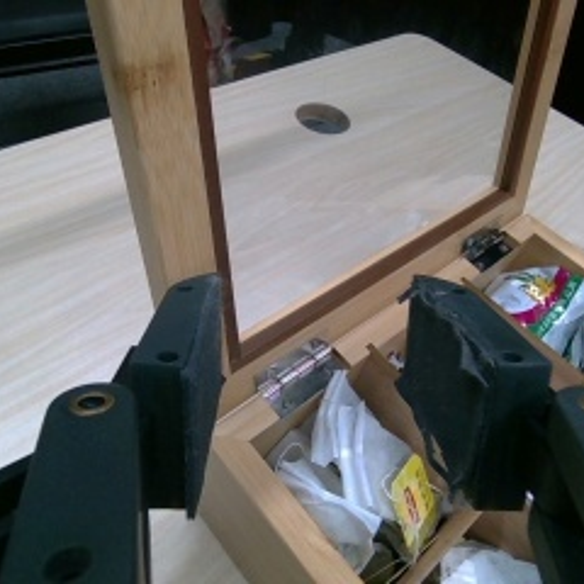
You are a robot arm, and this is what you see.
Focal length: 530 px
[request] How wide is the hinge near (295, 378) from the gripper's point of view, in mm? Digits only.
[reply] 19
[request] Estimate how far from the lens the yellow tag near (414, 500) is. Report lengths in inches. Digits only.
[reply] 7.8
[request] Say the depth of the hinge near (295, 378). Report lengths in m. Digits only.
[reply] 0.206
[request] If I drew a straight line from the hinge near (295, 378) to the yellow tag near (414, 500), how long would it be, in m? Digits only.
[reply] 0.063
